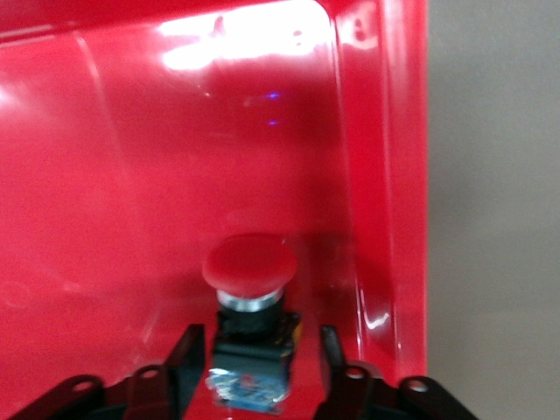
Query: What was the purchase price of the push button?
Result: Cannot be determined from the photo.
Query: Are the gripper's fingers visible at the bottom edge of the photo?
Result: Yes, they are visible there.
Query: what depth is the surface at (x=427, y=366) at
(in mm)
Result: 189
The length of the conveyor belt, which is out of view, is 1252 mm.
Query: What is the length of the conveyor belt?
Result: The conveyor belt is 1252 mm long.
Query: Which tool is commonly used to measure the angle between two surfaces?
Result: A protractor.
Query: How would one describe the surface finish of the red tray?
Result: Smooth and glossy, with bright reflections.
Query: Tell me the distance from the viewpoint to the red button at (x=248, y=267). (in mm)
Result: 145
